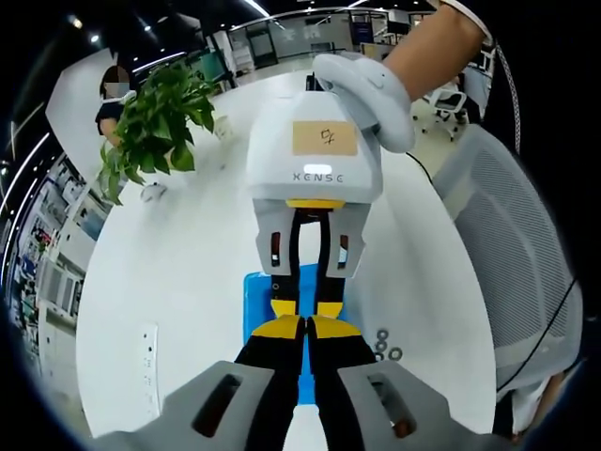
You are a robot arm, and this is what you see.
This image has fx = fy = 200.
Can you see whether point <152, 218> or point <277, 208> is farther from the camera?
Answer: point <152, 218>
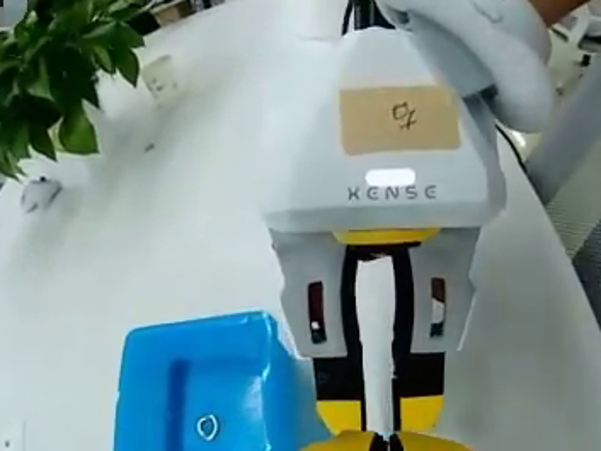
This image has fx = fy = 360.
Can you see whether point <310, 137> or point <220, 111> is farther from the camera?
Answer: point <220, 111>
